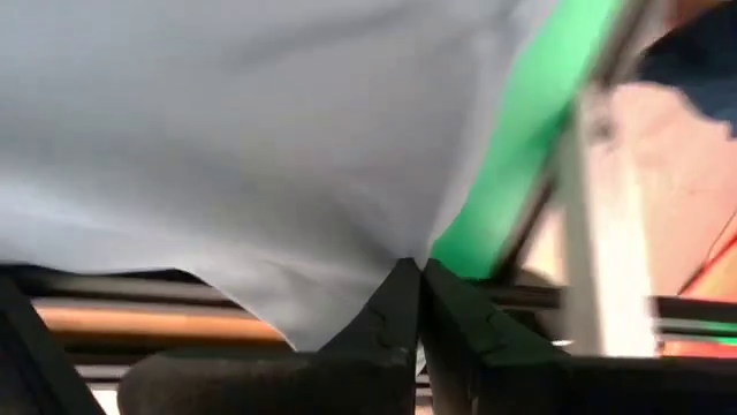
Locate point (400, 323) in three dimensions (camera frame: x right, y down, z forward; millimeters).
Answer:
(5, 20, 67)

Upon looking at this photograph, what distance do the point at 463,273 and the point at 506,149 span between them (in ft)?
0.233

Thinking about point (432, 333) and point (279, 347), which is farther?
point (279, 347)

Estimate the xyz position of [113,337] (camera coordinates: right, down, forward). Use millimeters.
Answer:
(-111, 54, 159)

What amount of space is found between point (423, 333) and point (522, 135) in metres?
0.105

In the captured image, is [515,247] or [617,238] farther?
[515,247]

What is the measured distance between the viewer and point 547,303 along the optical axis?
0.651 feet

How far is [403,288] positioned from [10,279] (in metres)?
0.151

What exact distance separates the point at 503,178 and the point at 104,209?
15.7 centimetres

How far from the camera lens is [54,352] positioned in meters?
0.121

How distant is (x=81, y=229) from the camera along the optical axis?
13.0cm

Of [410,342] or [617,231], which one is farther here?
[617,231]

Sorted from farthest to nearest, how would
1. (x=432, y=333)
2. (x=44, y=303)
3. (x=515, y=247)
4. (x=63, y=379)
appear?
(x=515, y=247) → (x=44, y=303) → (x=63, y=379) → (x=432, y=333)

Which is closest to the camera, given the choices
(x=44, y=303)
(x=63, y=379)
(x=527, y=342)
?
(x=527, y=342)

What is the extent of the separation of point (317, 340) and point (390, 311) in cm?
8.6

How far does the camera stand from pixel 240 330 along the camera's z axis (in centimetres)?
16.7

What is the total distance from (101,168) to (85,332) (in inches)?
3.16

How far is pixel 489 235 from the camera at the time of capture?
0.186 m

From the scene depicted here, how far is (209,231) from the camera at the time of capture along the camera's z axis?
0.133 m

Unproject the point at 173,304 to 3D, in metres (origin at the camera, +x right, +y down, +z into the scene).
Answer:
(-0.083, 0.039, 0.155)

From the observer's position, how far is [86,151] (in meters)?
0.118

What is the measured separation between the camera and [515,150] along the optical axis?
0.525 feet

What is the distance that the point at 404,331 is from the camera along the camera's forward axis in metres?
0.064
